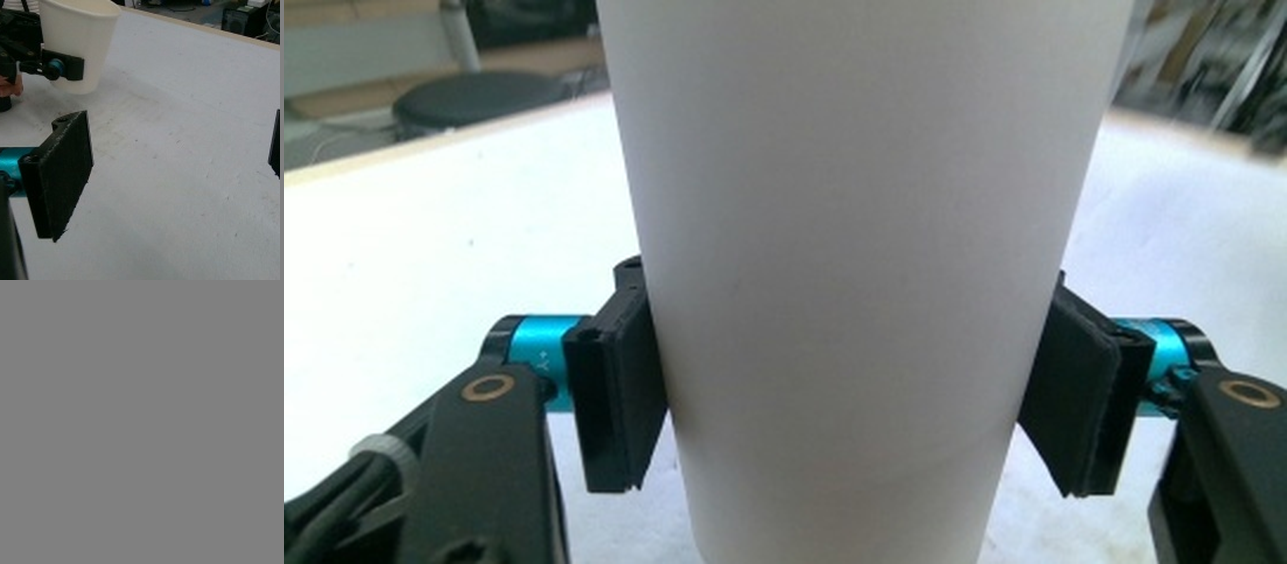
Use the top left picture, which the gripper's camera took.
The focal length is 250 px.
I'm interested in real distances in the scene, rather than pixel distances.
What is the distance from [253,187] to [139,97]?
18.1cm

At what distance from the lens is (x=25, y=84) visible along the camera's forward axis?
0.378 m

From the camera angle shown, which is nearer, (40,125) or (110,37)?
(110,37)

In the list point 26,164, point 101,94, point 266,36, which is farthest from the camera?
point 266,36

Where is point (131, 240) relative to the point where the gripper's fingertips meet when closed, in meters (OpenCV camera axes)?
(-0.024, 0.070, 0.081)

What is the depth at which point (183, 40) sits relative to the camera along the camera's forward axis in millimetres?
458

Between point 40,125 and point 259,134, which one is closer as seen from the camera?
point 259,134

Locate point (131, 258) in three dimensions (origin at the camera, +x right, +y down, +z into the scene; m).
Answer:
(-0.006, 0.085, 0.183)

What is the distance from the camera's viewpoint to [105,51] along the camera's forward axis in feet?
0.876

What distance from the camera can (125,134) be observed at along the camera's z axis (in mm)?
281

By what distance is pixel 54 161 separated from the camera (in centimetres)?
8.1

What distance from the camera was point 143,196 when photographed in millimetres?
220

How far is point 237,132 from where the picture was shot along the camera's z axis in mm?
269

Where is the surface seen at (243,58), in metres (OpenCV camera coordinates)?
(0.165, -0.129, 0.390)

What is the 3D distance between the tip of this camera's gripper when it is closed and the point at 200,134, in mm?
167

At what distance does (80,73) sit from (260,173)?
0.199m

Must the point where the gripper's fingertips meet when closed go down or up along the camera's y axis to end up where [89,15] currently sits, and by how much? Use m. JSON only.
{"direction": "up", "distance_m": 0.116}

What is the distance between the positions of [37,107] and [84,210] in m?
0.173

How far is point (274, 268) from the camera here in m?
0.167

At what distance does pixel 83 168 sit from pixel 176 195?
130 mm

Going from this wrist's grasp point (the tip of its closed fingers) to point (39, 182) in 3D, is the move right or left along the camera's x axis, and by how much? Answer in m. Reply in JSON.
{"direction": "left", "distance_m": 0.046}

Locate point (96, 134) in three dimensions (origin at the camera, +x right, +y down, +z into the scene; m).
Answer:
(-0.047, -0.006, 0.285)

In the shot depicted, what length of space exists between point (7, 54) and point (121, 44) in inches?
10.18

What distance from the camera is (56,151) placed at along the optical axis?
83 millimetres

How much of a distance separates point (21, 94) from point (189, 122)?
23.2 cm

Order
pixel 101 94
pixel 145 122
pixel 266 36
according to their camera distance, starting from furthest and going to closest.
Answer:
1. pixel 266 36
2. pixel 101 94
3. pixel 145 122

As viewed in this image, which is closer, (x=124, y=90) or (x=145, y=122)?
(x=145, y=122)
